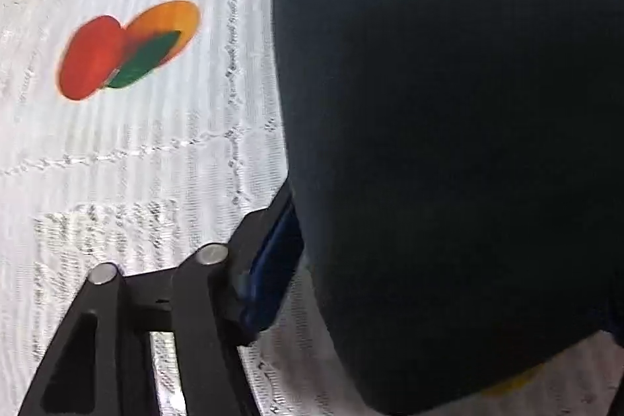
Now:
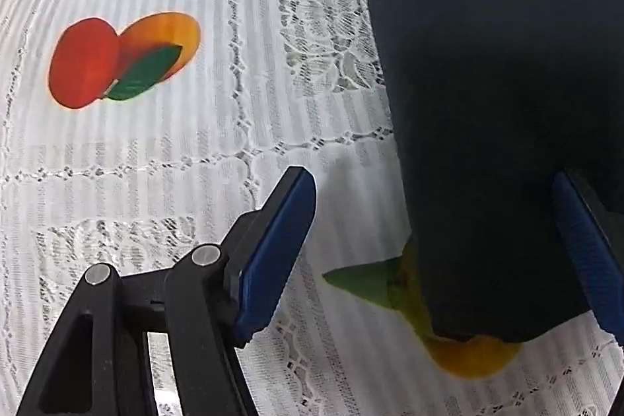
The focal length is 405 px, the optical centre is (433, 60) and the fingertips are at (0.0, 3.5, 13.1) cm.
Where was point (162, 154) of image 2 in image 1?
[153, 138]
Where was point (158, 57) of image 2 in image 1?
[157, 43]
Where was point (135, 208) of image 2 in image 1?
[123, 192]
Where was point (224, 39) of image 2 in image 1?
[222, 20]
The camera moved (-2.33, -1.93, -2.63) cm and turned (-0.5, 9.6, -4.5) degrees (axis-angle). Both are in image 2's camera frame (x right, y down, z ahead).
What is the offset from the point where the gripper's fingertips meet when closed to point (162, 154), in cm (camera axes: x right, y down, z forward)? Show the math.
Match in image 1: (153, 138)
Lens distortion: too large to triangulate
Estimated depth: about 14.1 cm
Right of the camera: about -11.5 cm
Down from the camera: about 4.0 cm
Offset = (right, down, depth) - fingertips = (-11.5, 4.0, 14.1) - (0.0, 3.5, 13.1) = (-11.5, 0.5, 1.0) cm
Is that point where the fingertips would close? no
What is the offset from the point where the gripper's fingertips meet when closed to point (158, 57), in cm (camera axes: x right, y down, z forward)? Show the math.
Match in image 1: (157, 43)
Lens distortion: large, but it has little effect on this depth
Without the rotation = (157, 43) rotated by (0.5, -9.6, 4.5) degrees = (46, 9)
Parallax in x = 46 - 158 = -112 px
Pixels from centre = 46 - 433 = -387 px
Depth = (focal length * move right - pixels from centre * move ahead) / parallax = (405 * (-2.33) - (-387) * (-2.63)) / (-112) = (-943.65 - 1017.81) / (-112) = -1961.46 / (-112) = 17.5 cm
Right of the camera: about -14.3 cm
Down from the camera: about -0.2 cm
Offset = (right, down, depth) - fingertips = (-14.3, -0.2, 17.5) - (0.0, 3.5, 13.1) = (-14.3, -3.7, 4.4) cm
Is that point where the fingertips would close? no
